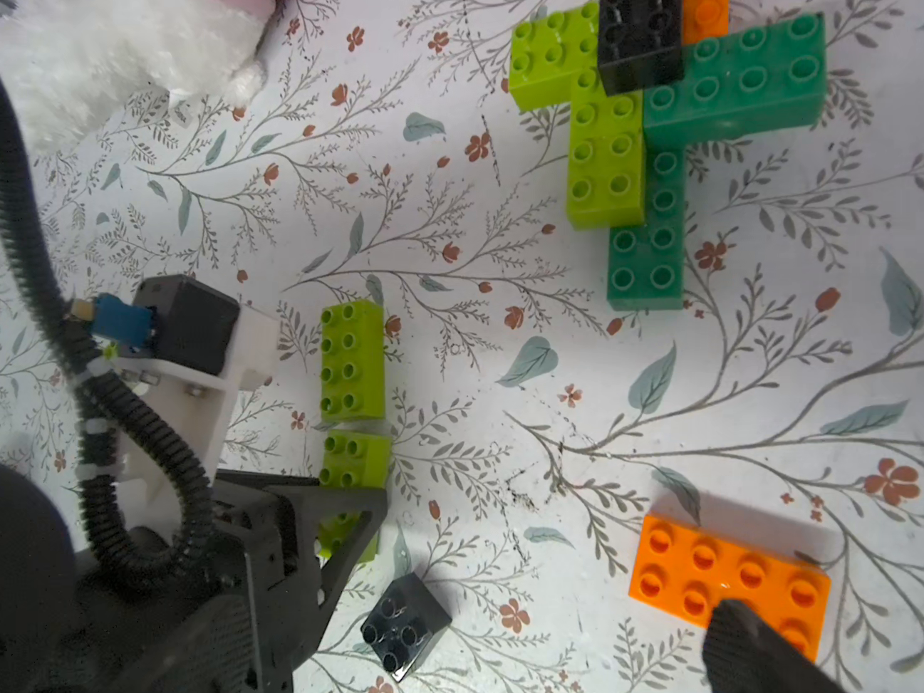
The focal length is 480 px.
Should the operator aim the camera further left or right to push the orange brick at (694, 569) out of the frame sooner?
Left
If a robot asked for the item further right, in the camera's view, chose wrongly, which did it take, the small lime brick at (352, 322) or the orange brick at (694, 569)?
The small lime brick
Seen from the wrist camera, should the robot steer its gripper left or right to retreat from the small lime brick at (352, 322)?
Right
